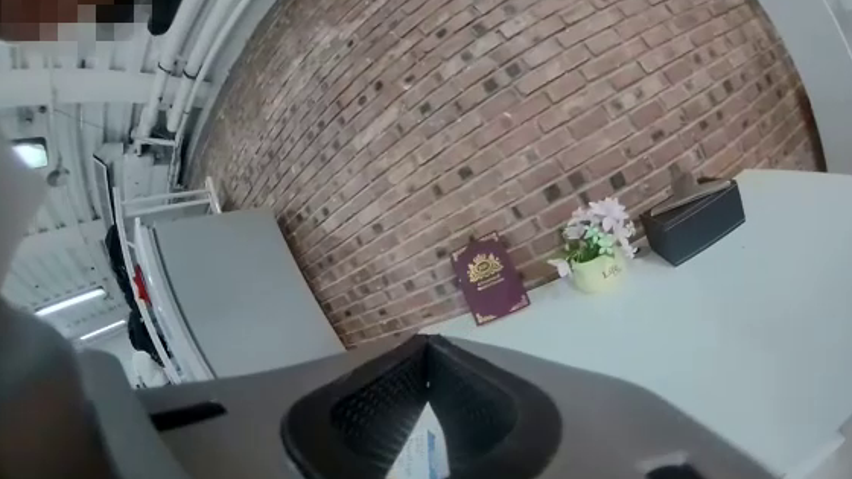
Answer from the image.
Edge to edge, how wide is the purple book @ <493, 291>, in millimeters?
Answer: ~148mm
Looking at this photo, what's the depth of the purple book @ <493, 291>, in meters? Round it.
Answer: ~0.58m
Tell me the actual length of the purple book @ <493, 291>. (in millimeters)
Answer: ~217mm
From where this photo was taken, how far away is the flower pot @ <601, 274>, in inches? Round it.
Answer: ~16in
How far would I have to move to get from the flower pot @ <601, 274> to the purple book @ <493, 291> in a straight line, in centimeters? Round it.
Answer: ~26cm
